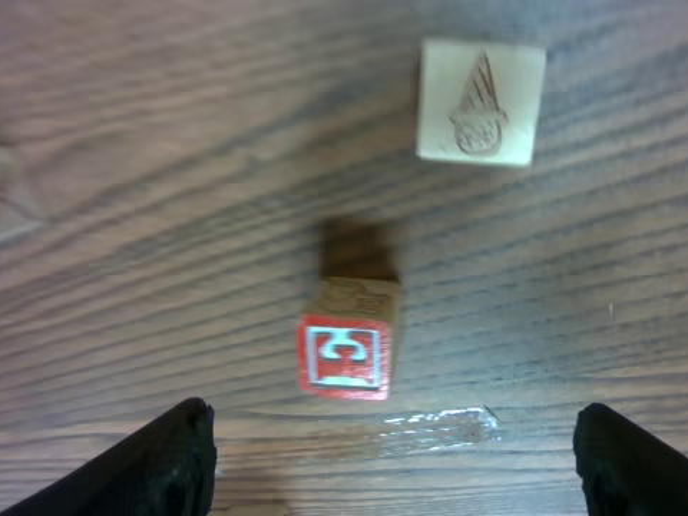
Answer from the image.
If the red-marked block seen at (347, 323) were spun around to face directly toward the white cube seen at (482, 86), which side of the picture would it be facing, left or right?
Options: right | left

right

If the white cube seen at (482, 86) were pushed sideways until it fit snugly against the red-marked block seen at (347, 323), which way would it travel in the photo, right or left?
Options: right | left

left

